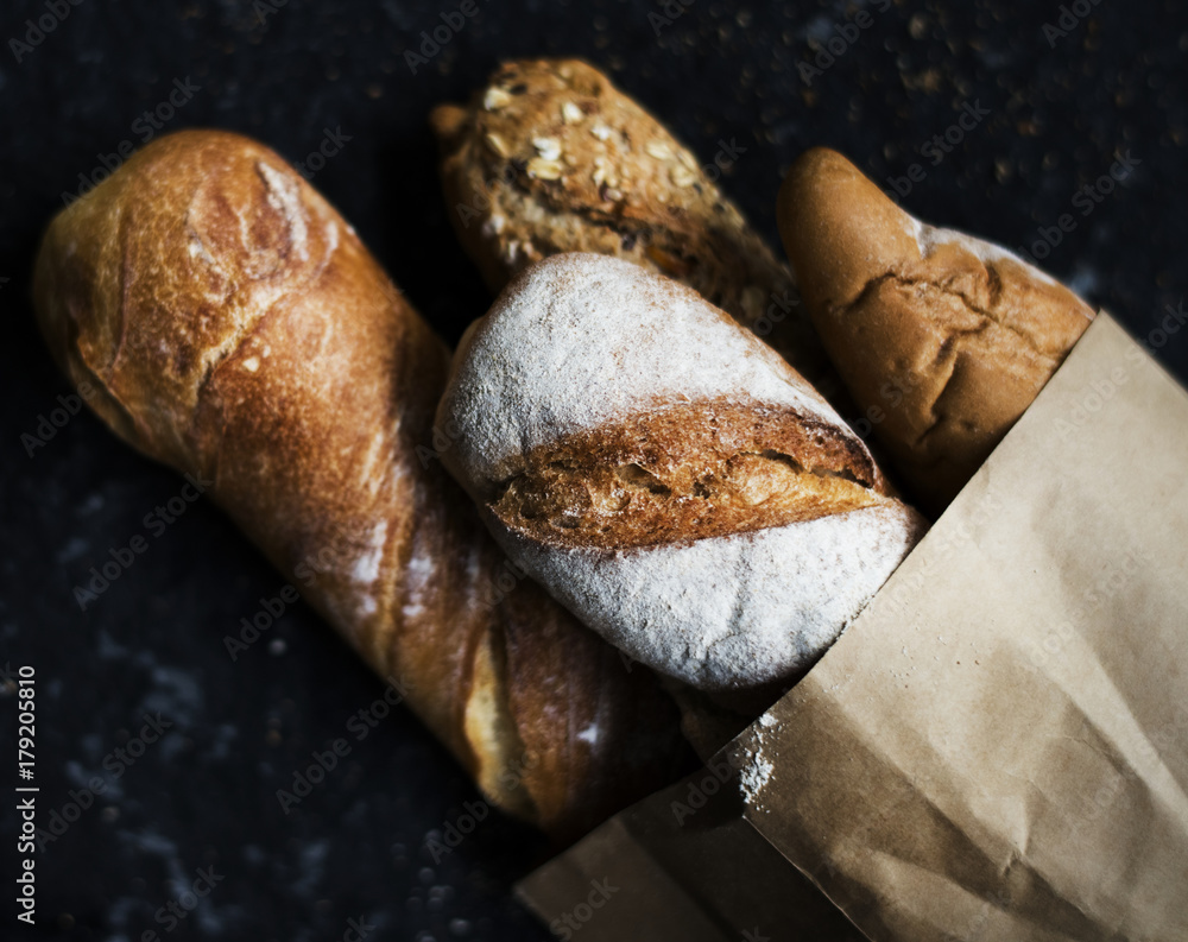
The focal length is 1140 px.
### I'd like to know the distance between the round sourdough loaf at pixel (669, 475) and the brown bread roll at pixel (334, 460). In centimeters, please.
10.9 centimeters

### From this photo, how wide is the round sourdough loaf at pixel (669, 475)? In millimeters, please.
91 millimeters

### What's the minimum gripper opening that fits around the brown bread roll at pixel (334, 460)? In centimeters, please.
8.0 centimeters

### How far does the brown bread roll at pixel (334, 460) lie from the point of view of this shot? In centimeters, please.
35.1 centimeters

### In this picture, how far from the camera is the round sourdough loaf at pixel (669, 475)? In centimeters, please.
31.2 centimeters

